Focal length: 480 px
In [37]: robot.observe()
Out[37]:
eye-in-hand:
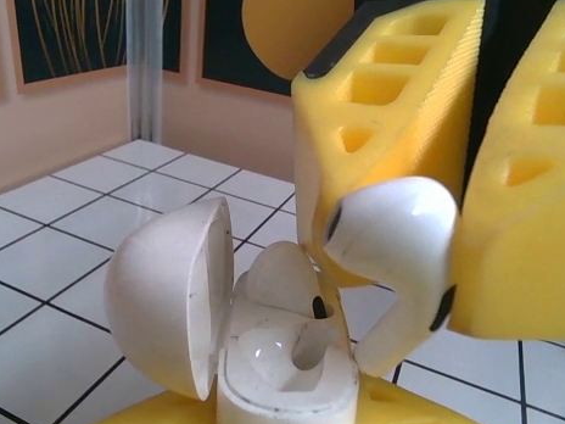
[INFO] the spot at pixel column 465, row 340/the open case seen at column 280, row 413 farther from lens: spot at pixel column 465, row 340
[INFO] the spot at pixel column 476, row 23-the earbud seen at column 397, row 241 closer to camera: earbud seen at column 397, row 241
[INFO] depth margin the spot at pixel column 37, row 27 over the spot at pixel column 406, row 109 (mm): 543
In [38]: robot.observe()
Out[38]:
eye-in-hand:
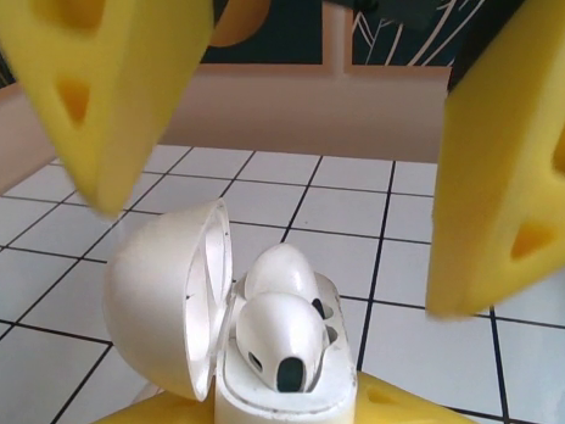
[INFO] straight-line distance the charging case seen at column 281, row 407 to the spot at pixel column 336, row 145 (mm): 701
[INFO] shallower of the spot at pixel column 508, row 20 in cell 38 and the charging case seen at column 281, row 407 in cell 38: charging case seen at column 281, row 407 in cell 38
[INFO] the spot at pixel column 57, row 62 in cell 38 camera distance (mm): 65
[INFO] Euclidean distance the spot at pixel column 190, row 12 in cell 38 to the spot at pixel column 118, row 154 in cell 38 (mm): 34
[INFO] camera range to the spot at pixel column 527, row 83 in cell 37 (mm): 71
